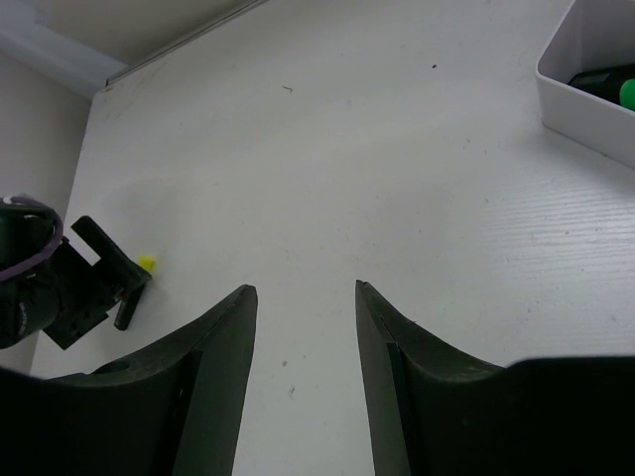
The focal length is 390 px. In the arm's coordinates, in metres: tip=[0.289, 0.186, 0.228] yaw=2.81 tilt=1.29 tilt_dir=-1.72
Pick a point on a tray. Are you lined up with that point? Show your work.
Tray: at (585, 113)
Where the gripper would land, going straight down: (453, 341)
Gap right in the picture: about 0.120 m
Gap up in the picture: about 0.132 m
Picture right, in the arm's axes = (cos(yaw), sin(yaw)) = (cos(2.81), sin(2.81)) = (-0.946, 0.326)
Picture up, in the arm's axes = (-sin(yaw), cos(yaw)) = (-0.326, -0.946)
Move = gap right * picture right + gap up * picture up = 0.120 * (-0.946, 0.326) + 0.132 * (-0.326, -0.946) = (-0.157, -0.086) m
Goal = tip + move = (0.289, 0.186) + (-0.157, -0.086) = (0.132, 0.100) m
Length of the move = sqrt((-0.157)^2 + (-0.086)^2) = 0.179 m
Lined up (within 0.02 m)? 0.179 >= 0.02, so no
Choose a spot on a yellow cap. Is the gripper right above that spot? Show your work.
Yellow cap: at (145, 262)
Where the gripper would land, going straight down: (453, 341)
Gap right in the picture: about -0.389 m
Gap up in the picture: about 0.132 m
Picture right, in the arm's axes = (cos(yaw), sin(yaw)) = (cos(2.81), sin(2.81)) = (-0.946, 0.326)
Picture up, in the arm's axes = (-sin(yaw), cos(yaw)) = (-0.326, -0.946)
Move = gap right * picture right + gap up * picture up = -0.389 * (-0.946, 0.326) + 0.132 * (-0.326, -0.946) = (0.325, -0.252) m
Goal = tip + move = (0.289, 0.186) + (0.325, -0.252) = (0.614, -0.066) m
Length of the move = sqrt(0.325^2 + (-0.252)^2) = 0.411 m
Lined up (within 0.02 m)? 0.411 >= 0.02, so no
